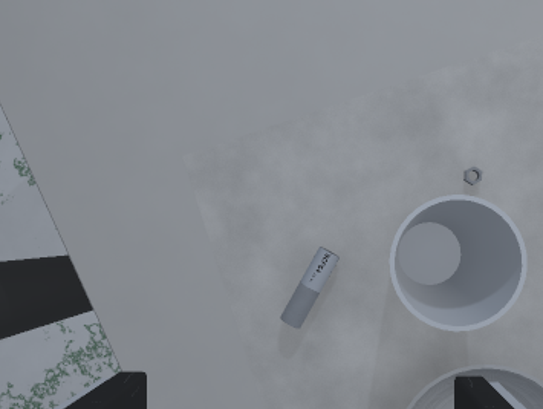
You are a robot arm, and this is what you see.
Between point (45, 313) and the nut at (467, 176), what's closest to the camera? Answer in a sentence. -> The nut at (467, 176) is closer to the camera.
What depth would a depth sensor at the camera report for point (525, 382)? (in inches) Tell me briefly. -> Approximately 13.6 inches.
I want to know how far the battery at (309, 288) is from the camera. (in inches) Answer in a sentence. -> The depth is 15.2 inches.
